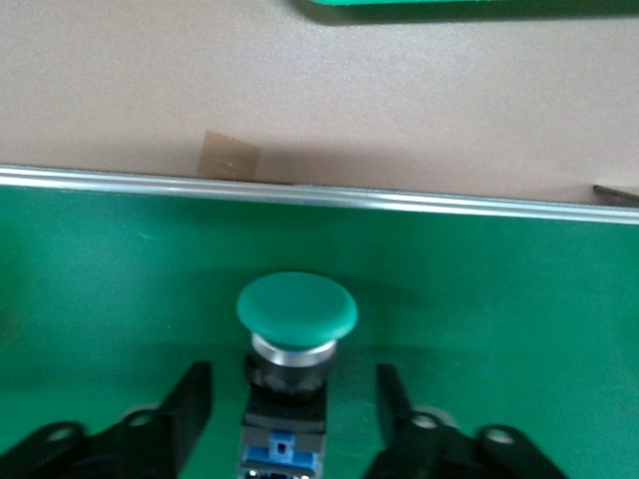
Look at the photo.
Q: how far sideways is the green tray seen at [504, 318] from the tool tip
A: 82 mm right
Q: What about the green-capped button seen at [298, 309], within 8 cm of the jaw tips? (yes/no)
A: Yes
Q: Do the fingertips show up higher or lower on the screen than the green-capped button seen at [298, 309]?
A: Lower
